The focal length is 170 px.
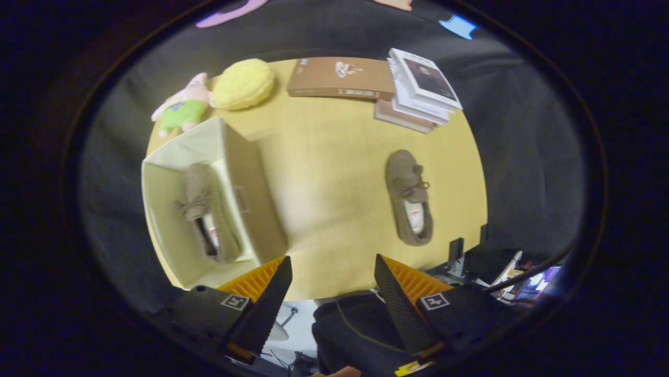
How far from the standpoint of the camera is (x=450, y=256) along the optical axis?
40.5cm

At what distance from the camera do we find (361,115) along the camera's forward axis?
38.2 cm

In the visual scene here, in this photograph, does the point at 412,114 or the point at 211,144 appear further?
the point at 412,114

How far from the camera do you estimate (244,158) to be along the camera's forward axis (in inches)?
9.67

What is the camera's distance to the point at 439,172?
39.9cm

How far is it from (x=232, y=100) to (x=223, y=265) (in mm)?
417

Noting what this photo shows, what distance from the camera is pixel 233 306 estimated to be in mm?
54

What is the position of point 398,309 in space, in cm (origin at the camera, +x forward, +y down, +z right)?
(7.4, 7.7, 3.4)

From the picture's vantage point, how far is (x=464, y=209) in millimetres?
414

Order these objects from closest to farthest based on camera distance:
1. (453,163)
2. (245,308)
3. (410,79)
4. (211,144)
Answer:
(245,308) → (211,144) → (410,79) → (453,163)

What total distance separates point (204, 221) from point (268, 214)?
165 millimetres

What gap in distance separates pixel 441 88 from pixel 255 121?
0.492 metres

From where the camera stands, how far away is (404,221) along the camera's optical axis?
0.320 m

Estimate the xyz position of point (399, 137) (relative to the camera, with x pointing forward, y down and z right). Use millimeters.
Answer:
(390, -165, 148)

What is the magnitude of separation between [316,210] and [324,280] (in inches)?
7.35

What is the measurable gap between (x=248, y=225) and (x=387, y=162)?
0.323m

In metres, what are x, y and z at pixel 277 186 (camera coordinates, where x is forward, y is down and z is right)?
(0.349, -0.020, -0.133)

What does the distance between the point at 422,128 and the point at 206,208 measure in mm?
530

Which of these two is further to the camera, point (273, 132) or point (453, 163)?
point (453, 163)

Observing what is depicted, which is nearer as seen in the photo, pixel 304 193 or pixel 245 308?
pixel 245 308

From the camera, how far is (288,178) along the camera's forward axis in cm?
35.2

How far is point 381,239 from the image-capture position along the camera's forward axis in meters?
0.365

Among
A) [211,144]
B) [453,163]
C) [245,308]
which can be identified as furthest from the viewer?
[453,163]
